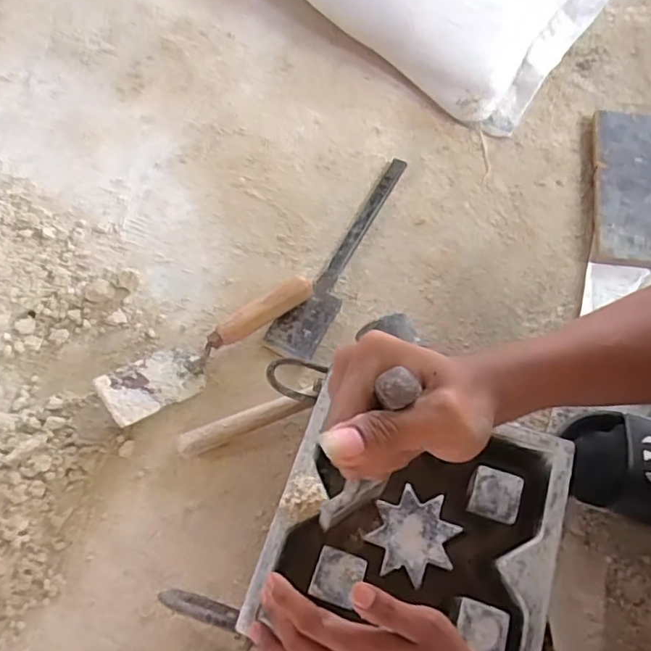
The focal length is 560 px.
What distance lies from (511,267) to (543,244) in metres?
0.057

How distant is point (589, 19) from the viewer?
81.7cm

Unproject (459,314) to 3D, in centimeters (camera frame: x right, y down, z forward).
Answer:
(16.4, -1.4, 67.3)

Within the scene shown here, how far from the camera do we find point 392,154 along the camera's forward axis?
789 millimetres

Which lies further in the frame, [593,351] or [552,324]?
[552,324]

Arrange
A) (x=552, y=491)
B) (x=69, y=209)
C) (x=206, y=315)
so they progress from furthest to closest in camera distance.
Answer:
(x=69, y=209) → (x=206, y=315) → (x=552, y=491)

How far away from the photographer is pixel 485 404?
0.948 feet

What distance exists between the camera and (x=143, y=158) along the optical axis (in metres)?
0.838

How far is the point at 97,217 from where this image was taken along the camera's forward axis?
2.624ft

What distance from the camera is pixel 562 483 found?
46.6 cm

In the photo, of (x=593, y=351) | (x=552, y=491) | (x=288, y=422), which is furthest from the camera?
(x=288, y=422)

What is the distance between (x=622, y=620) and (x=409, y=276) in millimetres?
429

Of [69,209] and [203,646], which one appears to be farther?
[69,209]

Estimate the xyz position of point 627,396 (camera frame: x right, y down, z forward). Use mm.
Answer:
(181, 43, 327)

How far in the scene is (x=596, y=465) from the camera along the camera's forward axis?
0.537 meters

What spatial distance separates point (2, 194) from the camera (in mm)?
831

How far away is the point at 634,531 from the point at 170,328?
57.5 centimetres

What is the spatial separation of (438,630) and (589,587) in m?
0.247

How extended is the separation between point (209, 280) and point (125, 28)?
54.4 cm

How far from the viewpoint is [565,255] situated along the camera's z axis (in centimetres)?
70.4

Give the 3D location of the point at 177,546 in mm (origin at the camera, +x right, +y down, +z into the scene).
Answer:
(-157, 237, 610)
